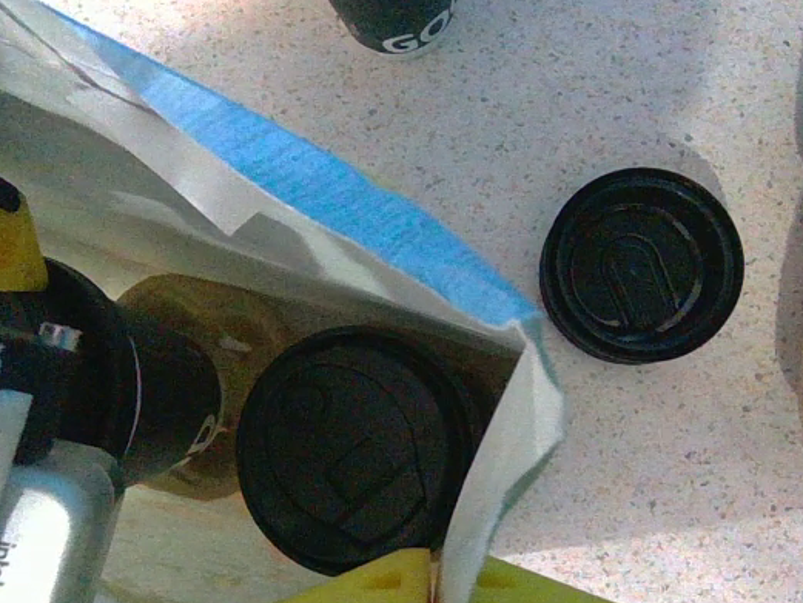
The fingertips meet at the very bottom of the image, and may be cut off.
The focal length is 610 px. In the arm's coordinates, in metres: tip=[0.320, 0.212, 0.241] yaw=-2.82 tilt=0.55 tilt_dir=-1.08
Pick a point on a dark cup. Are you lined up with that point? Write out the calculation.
Dark cup: pixel (396, 16)
Spot straight below the gripper: (469, 486)
Offset right in the picture ≈ -0.035 m
Offset up in the picture ≈ 0.213 m
Picture right, in the arm's axes = (cos(yaw), sin(yaw)) = (cos(-2.82), sin(-2.82)) = (-0.949, -0.316)
Picture up, in the arm's axes = (-sin(yaw), cos(yaw)) = (0.316, -0.949)
Move = offset right × picture right + offset up × picture up = -0.035 × (-0.949, -0.316) + 0.213 × (0.316, -0.949) = (0.101, -0.191) m
New position = tip + move = (0.320, 0.212) + (0.101, -0.191) = (0.421, 0.021) m
Length of the move = √(0.101² + (-0.191)²) = 0.216 m
Lined up (within 0.02 m)? 0.216 ≥ 0.02, so no
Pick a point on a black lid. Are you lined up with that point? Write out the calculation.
Black lid: pixel (643, 255)
Spot straight below the gripper: (469, 486)
Offset right in the picture ≈ 0.081 m
Offset up in the picture ≈ 0.097 m
Picture right, in the arm's axes = (cos(yaw), sin(yaw)) = (cos(-2.82), sin(-2.82)) = (-0.949, -0.316)
Picture up, in the arm's axes = (-sin(yaw), cos(yaw)) = (0.316, -0.949)
Move = offset right × picture right + offset up × picture up = 0.081 × (-0.949, -0.316) + 0.097 × (0.316, -0.949) = (-0.046, -0.118) m
New position = tip + move = (0.320, 0.212) + (-0.046, -0.118) = (0.274, 0.094) m
Length of the move = √((-0.046)² + (-0.118)²) = 0.127 m
Lined up (within 0.02 m)? 0.127 ≥ 0.02, so no
